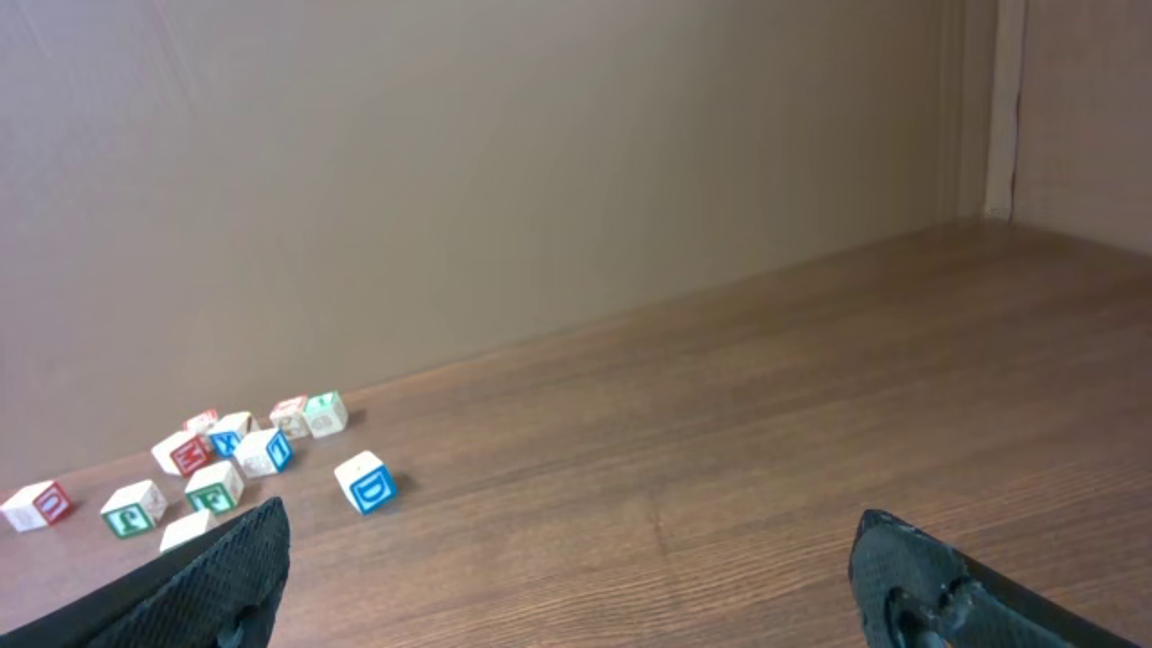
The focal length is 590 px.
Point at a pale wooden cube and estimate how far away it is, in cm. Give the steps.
Pixel: (134, 510)
Edges: (121, 488), (148, 530)
Apparent size = √((148 − 121)² + (530 − 488)²) = 50 px
True size ≈ 4.4 cm
Distance from the camera = focal length × true size / apparent size = 590 × 4.4 / 50 = 51.9 cm
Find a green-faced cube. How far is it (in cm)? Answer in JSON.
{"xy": [213, 488], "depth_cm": 47.6}
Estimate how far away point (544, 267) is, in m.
0.631
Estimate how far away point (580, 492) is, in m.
0.402
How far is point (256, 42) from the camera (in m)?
0.510
